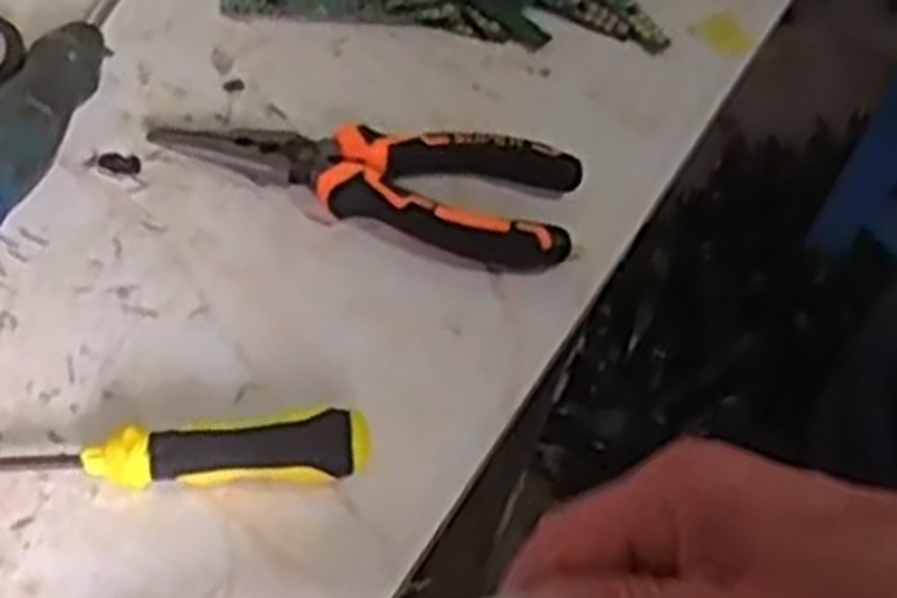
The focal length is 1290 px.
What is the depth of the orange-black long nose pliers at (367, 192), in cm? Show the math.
Edge pixels: (148, 132), (571, 193)
True size across the view ~ 16.3 cm
Size in pixels = sqrt((571 - 148)**2 + (193 - 132)**2) = 427 px
Depth = focal length * true size / size in pixels = 1290 * 16.3 / 427 = 49.2 cm
